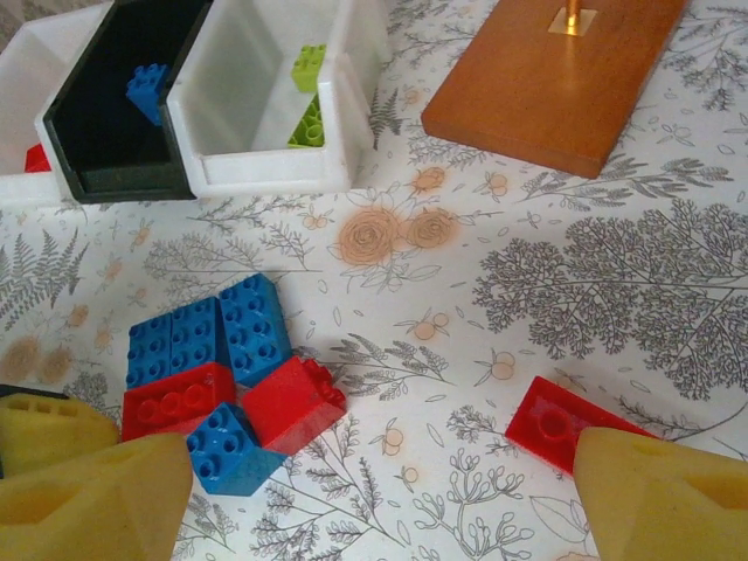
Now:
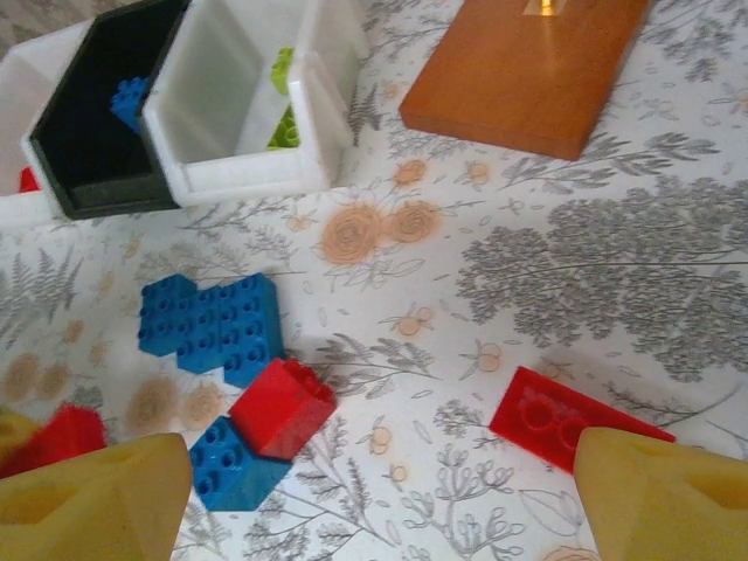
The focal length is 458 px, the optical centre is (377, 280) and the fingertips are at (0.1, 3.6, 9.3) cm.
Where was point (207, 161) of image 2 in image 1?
[227, 155]
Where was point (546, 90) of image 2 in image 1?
[568, 108]
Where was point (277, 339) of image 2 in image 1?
[289, 337]
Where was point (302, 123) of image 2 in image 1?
[328, 123]
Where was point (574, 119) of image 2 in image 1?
[594, 138]
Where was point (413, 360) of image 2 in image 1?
[427, 364]
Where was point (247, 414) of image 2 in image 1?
[255, 408]
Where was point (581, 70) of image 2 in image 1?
[602, 91]
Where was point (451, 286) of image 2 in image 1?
[468, 294]
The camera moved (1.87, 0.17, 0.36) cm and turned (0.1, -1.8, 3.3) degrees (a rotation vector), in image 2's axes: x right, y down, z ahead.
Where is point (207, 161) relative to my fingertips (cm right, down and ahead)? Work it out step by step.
Same point in image 1: (227, 155)
Lens distortion: small
Without the rotation = (227, 155) rotated by (-0.1, 1.8, -3.3) degrees = (236, 165)
Parallax in x = 236 - 207 = 29 px
Pixels from centre = 236 - 377 = -141 px
Depth = (focal length * move right - pixels from centre * move ahead) / parallax = (458 * 1.87 - (-141) * 0.36) / 29 = (856.46 - (-50.76)) / 29 = 907.22 / 29 = 31.3 cm
Right of the camera = (x - centre x) * depth / focal length = (207 - 377) * 31.3 / 458 = -11.6 cm
Down from the camera = (y - centre y) * depth / focal length = (161 - 280) * 31.3 / 458 = -8.1 cm
Offset = (right, down, depth) - fingertips = (-11.6, -8.1, 31.3) - (0.1, 3.6, 9.3) = (-11.7, -11.7, 22.0) cm
If I closed now, would that point be between the fingertips? no
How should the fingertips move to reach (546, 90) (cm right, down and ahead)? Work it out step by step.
Same point in image 1: (568, 108)
Lens distortion: small
Without the rotation = (568, 108) rotated by (-0.1, 1.8, -3.3) degrees = (575, 95)
Parallax in x = 575 - 546 = 29 px
Pixels from centre = 575 - 377 = 198 px
Depth = (focal length * move right - pixels from centre * move ahead) / parallax = (458 * 1.87 - 198 * 0.36) / 29 = (856.46 - 71.28) / 29 = 785.18 / 29 = 27.1 cm
Right of the camera = (x - centre x) * depth / focal length = (546 - 377) * 27.1 / 458 = 10.0 cm
Down from the camera = (y - centre y) * depth / focal length = (90 - 280) * 27.1 / 458 = -11.2 cm
Offset = (right, down, depth) - fingertips = (10.0, -11.2, 27.1) - (0.1, 3.6, 9.3) = (9.9, -14.8, 17.8) cm
If I closed now, would that point be between the fingertips? no
